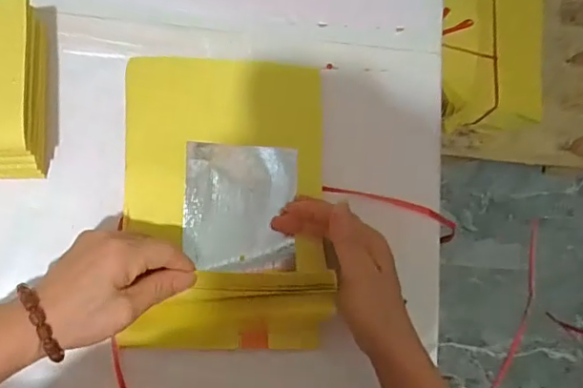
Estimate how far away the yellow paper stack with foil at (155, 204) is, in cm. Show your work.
Opposite edges: (225, 60), (225, 350)
True size ≈ 22.7 cm
Size in pixels = 350 − 60 = 290 px
Focal length ≈ 540 px
Distance from the camera = focal length × true size / size in pixels = 540 × 22.7 / 290 = 42.3 cm
